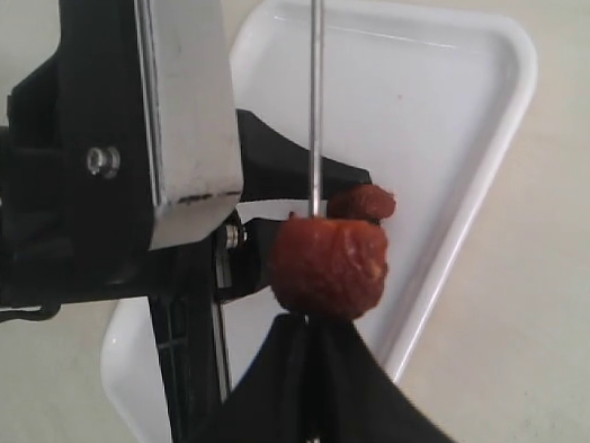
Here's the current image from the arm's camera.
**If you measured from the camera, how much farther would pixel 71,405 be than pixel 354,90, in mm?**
approximately 114 mm

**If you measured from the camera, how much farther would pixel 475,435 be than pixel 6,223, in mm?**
approximately 54 mm

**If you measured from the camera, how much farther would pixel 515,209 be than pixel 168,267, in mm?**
approximately 51 mm

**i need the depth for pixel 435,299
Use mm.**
approximately 215 mm

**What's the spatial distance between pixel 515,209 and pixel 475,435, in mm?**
approximately 83 mm

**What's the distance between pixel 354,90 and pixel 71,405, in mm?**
approximately 284 mm

